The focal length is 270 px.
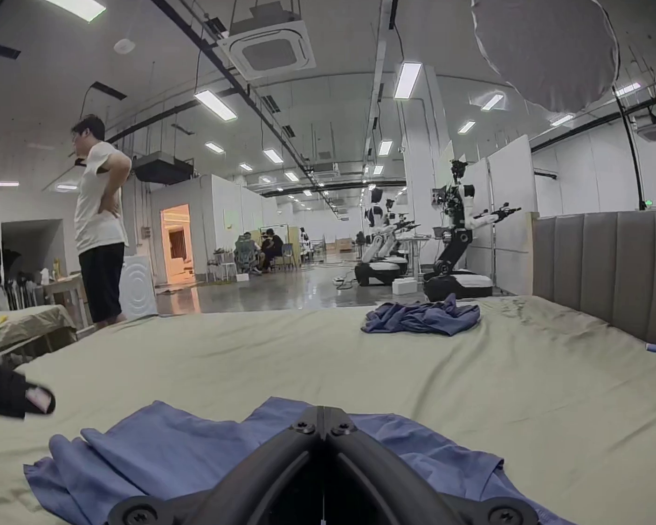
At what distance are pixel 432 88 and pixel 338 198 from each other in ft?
13.284

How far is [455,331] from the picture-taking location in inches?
24.93

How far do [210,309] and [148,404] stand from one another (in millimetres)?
3426

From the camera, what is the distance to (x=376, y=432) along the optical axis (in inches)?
11.16

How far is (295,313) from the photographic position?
3.219 ft

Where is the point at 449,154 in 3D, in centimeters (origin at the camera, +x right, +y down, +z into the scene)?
(175.7, -163.0, 348.0)

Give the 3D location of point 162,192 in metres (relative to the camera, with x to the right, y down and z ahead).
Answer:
(-4.891, -2.251, 6.811)

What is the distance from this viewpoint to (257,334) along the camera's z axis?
76.8cm

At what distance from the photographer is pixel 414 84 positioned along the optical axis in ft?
12.710

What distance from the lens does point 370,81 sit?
231.36 inches

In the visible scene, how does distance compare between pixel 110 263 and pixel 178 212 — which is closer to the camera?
pixel 110 263

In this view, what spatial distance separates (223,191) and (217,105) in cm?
336.8

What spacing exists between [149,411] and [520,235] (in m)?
3.215

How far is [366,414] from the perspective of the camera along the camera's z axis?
13.09 inches

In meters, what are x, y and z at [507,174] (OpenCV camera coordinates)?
(2.029, -1.074, 2.512)

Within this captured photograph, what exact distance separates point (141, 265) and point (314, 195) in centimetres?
576.3

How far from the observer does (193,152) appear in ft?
22.621

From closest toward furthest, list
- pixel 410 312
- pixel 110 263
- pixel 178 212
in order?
1. pixel 410 312
2. pixel 110 263
3. pixel 178 212

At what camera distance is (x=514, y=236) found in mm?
2530

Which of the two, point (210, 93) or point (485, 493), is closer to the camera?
point (485, 493)

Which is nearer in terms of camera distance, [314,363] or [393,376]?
[393,376]

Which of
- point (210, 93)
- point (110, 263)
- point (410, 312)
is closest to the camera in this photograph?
point (410, 312)

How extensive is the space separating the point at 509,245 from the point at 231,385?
3.244 metres
